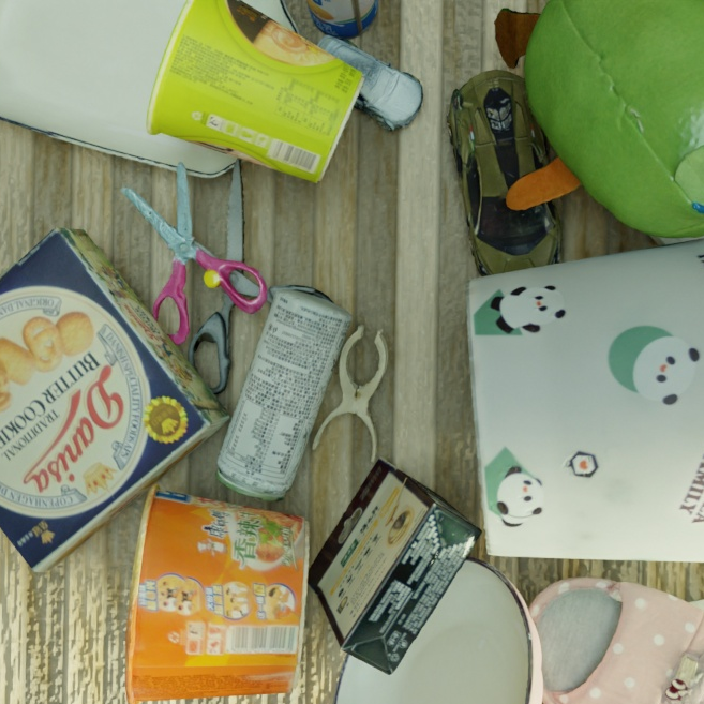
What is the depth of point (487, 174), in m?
0.70
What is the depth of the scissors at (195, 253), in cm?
71.6
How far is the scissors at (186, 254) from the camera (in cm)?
72.8
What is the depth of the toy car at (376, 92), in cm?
72.9
